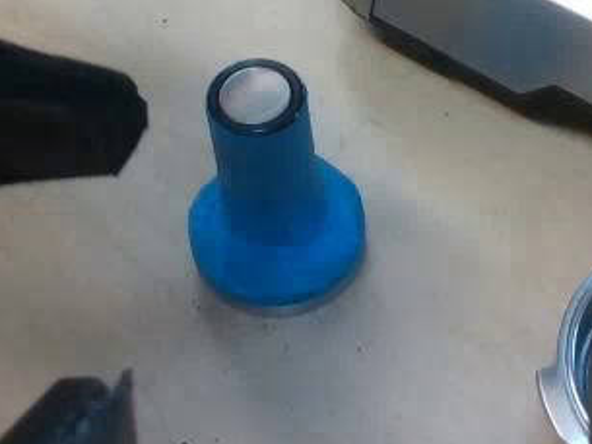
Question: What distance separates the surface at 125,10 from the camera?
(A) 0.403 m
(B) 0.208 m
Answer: (A)

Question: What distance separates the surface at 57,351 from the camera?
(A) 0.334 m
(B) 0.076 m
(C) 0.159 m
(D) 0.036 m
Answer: (A)

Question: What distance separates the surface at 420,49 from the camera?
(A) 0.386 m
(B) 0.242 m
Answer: (A)

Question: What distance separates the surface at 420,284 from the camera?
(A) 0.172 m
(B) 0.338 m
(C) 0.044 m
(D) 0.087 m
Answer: (B)

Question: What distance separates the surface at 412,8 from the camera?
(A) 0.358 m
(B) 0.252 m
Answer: (A)

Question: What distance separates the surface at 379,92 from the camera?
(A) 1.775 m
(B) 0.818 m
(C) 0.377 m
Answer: (C)

